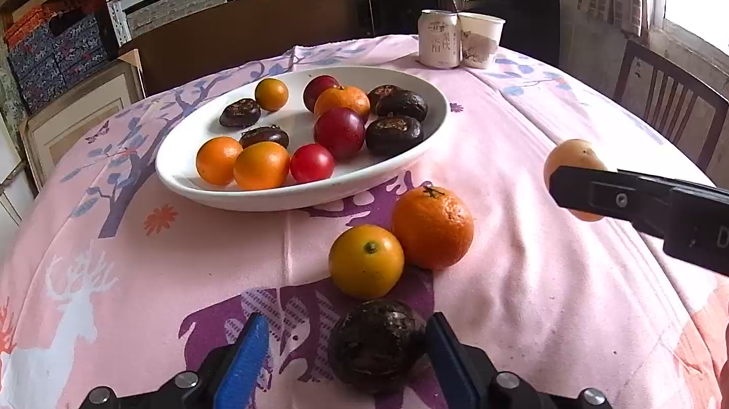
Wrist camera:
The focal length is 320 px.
the dark fruit_width = 4.1 cm.
the dark fruit camera depth = 11.6 cm.
